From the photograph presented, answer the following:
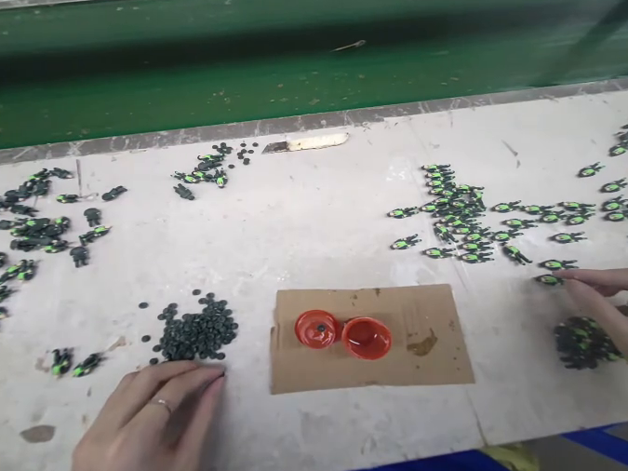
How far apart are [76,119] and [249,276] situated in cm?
35.1

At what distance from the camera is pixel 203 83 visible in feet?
1.167

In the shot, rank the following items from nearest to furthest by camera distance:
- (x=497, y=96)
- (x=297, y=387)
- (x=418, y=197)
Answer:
(x=297, y=387) < (x=418, y=197) < (x=497, y=96)

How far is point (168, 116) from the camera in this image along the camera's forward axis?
339 mm

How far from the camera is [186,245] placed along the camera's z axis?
29.9 centimetres

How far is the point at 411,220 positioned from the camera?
1.013ft

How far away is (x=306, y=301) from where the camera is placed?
0.942 ft

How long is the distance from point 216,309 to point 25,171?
12.16 inches

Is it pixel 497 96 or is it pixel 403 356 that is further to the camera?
pixel 497 96

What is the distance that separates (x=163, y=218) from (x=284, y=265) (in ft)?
0.480

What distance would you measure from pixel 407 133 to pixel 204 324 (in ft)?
1.145

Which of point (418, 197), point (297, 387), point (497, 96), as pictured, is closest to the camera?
point (297, 387)

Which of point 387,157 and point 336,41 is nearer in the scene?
point 387,157

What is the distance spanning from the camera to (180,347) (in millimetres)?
272

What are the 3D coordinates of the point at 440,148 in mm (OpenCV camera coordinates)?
(153, -139, 335)

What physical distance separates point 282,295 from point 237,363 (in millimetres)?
81

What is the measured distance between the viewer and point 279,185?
0.318 m

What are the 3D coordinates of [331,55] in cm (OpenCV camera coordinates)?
(2.7, -35.8, 38.1)

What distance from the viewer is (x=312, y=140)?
0.328 m

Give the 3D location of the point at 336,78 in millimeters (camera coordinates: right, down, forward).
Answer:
(33, -294, 366)

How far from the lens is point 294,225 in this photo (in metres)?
0.307

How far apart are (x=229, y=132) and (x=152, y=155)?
0.098 metres

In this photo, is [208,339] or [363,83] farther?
[363,83]
